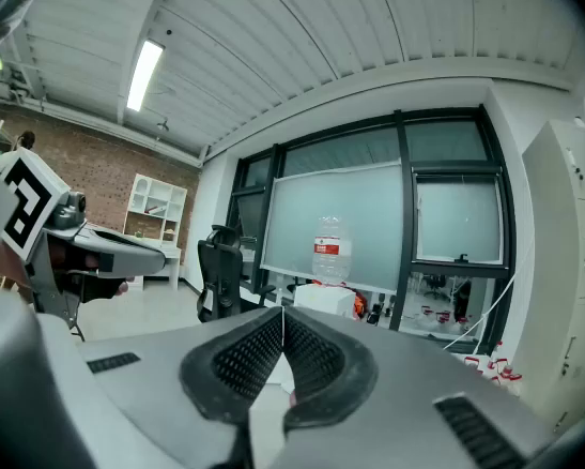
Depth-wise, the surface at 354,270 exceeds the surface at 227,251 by 0.40 m.
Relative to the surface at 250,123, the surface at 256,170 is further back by 0.52 m.
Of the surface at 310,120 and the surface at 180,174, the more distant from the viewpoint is the surface at 180,174.
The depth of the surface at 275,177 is 2.19 m.
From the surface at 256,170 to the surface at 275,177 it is 0.61 m.
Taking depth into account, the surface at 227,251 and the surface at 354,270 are 1.12 m apart.
